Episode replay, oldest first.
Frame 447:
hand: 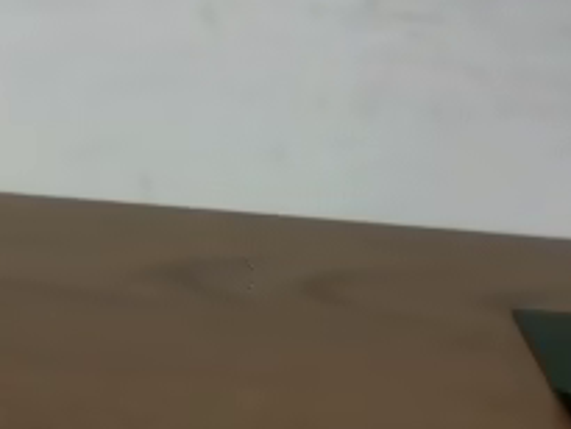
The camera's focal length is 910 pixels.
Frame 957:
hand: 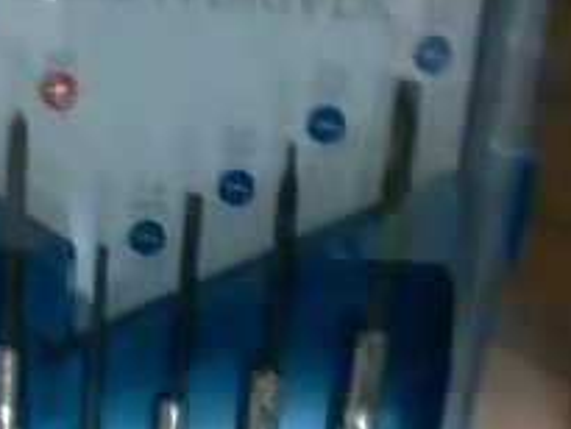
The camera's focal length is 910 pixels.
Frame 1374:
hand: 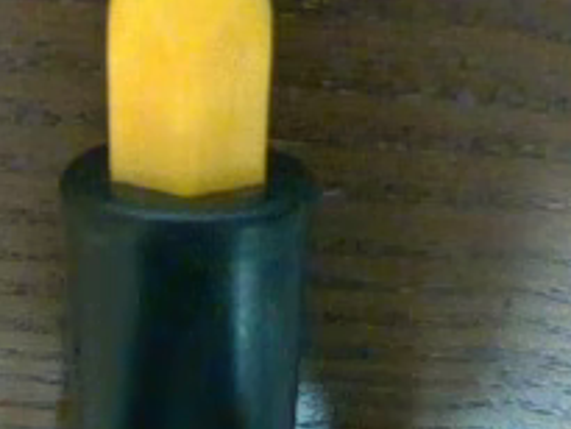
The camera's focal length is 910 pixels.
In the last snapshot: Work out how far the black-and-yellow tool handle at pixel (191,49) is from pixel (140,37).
About 0.004 meters
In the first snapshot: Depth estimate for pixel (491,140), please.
About 0.612 meters
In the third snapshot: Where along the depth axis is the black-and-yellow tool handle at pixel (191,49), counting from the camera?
About 0.062 meters
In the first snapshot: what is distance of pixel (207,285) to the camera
About 0.532 meters
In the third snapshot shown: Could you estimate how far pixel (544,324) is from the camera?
About 0.083 meters
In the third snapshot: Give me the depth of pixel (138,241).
About 0.063 meters
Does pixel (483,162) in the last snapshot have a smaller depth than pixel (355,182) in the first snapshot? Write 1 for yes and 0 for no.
1
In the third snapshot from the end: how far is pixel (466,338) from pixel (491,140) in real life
About 0.160 meters
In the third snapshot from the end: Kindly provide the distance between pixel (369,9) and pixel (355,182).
About 0.115 meters
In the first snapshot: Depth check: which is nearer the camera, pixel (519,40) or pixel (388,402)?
Pixel (388,402)
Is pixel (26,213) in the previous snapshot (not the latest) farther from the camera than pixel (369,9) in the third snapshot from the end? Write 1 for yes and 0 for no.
0
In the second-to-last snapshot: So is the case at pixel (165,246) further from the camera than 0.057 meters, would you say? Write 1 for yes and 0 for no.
1
